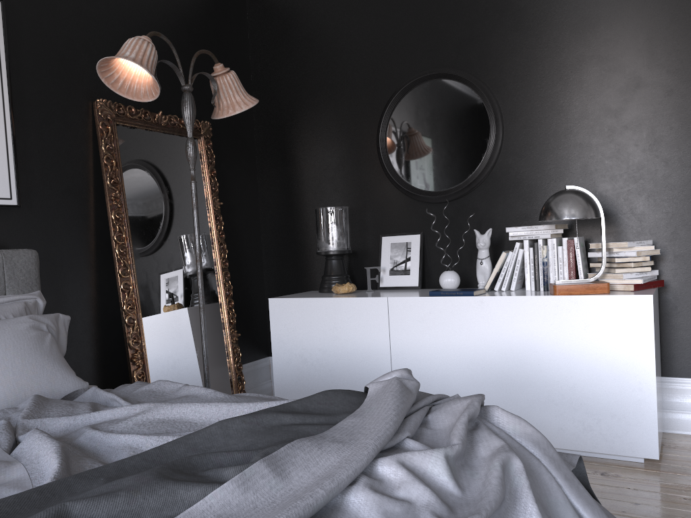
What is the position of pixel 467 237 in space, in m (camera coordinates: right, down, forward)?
(0.84, -0.23, 4.12)

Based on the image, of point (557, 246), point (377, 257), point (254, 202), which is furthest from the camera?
point (254, 202)

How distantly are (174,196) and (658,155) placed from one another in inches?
120

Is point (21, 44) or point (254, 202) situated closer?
point (21, 44)

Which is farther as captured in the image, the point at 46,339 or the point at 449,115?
the point at 449,115

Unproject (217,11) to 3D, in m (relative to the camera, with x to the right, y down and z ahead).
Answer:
(-0.99, -2.00, 4.61)

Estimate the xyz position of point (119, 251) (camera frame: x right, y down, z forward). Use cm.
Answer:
(-137, -12, 362)

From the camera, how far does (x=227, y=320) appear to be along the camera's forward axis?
14.2 feet

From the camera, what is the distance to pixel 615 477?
2.95 meters

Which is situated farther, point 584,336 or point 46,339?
point 584,336

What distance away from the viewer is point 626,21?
355 cm

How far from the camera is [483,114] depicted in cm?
398

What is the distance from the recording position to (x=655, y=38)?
3482 mm

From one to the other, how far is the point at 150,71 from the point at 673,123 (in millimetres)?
2917

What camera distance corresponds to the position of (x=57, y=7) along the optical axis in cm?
343

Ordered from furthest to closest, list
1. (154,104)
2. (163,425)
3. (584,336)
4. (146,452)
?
(154,104)
(584,336)
(163,425)
(146,452)

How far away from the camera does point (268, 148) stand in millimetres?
4906

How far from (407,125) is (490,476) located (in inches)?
126

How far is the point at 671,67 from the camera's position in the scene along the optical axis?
3.45 metres

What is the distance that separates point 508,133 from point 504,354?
4.89 ft

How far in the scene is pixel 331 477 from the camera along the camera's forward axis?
1.31m

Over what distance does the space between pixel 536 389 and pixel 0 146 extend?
3114 millimetres

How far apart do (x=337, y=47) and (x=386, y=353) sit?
2.37 m
